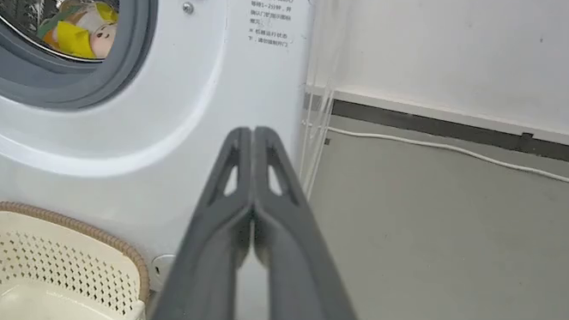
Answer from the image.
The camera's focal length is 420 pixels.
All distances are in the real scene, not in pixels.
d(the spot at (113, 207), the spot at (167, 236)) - 0.08 metres
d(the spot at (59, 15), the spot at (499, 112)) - 0.81 metres
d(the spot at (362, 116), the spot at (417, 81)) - 0.14 metres
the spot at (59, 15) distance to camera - 0.59 metres
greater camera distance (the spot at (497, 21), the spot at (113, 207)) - the spot at (497, 21)
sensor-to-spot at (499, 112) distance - 0.87 metres
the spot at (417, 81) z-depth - 0.87 metres
